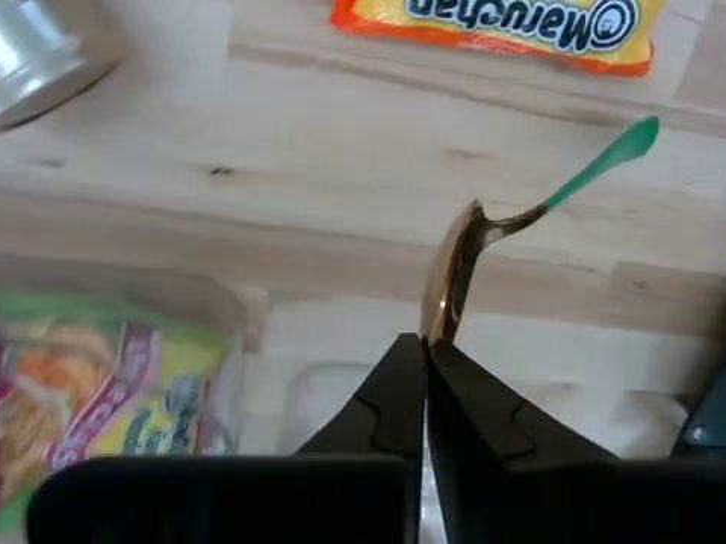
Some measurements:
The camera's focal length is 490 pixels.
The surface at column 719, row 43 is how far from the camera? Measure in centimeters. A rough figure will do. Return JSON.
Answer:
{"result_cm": 23}
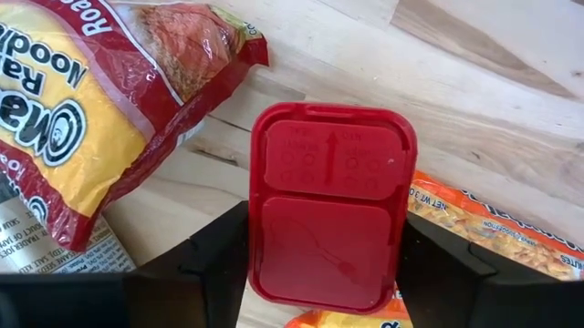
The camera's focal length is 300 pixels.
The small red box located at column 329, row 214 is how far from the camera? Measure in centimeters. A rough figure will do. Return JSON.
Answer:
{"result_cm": 9}
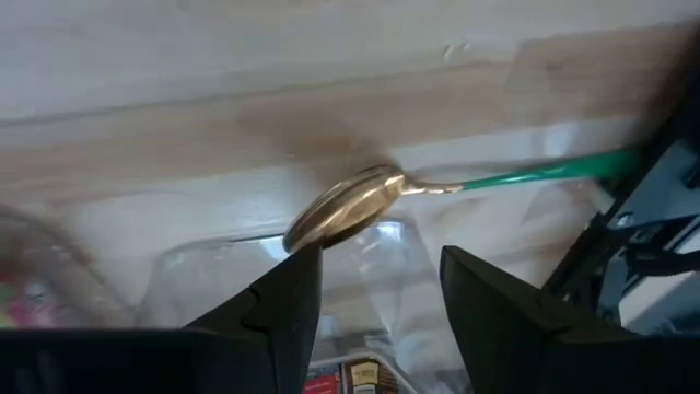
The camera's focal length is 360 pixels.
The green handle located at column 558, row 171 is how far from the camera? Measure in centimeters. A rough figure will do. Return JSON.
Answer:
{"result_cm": 19}
